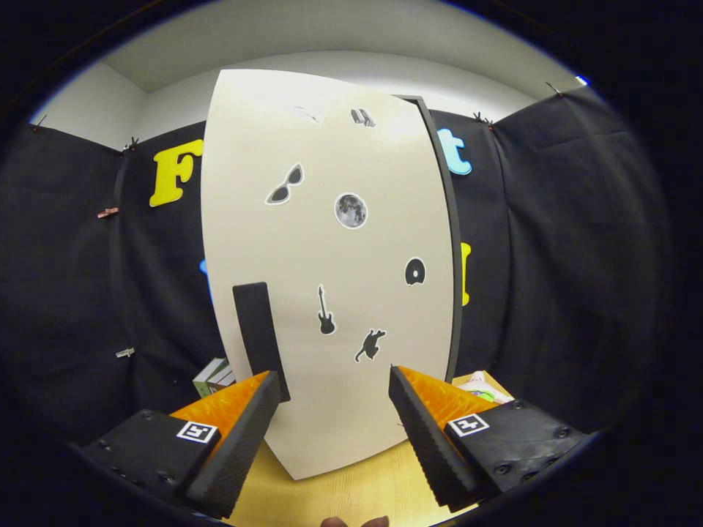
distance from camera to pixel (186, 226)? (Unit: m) About 0.655 m.
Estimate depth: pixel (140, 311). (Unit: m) About 0.601 m.
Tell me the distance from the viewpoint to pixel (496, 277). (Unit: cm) About 89.5 cm.
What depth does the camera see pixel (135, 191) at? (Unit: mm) About 581 mm.
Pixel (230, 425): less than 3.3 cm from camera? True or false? False.
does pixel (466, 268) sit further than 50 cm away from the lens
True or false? True.
